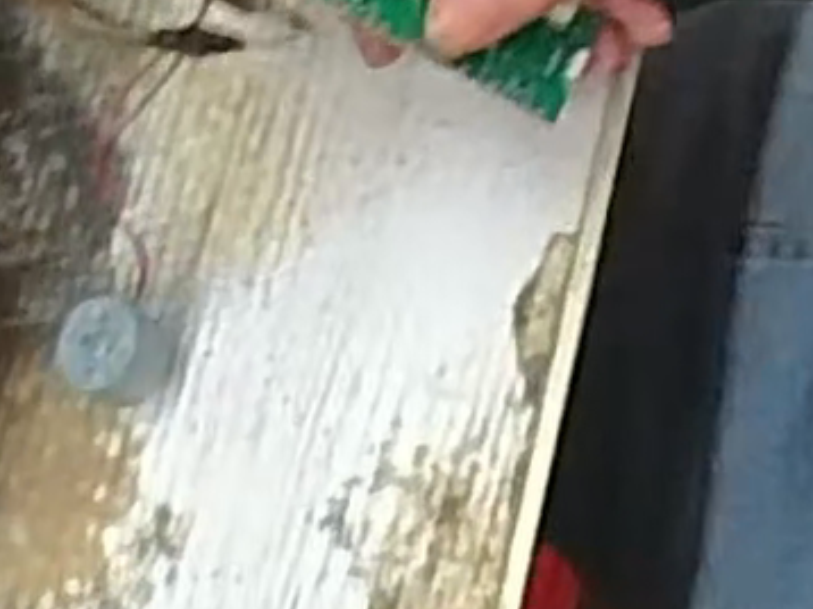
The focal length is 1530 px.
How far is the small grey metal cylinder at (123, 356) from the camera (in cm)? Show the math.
Endpoints: (52, 349), (180, 349)
True size ≈ 3.0 cm
Apparent size = 180 - 52 = 128 px
Depth = focal length * true size / apparent size = 1530 * 3.0 / 128 = 35.9 cm
